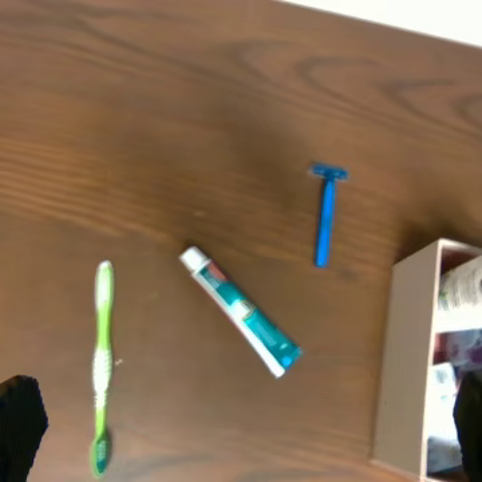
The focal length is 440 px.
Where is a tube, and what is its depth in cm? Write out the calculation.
Pixel: (279, 352)
Edges: (181, 255), (290, 365)
Size in pixels = sqrt((290 - 181)^2 + (365 - 255)^2) = 155 px
Real size: about 14.5 cm
Depth = focal length * real size / size in pixels = 440 * 14.5 / 155 = 41.2 cm
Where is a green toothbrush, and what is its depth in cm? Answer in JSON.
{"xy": [99, 449], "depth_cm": 36.5}
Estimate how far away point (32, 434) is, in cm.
9.2
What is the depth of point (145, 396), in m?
0.39
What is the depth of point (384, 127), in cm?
50.7
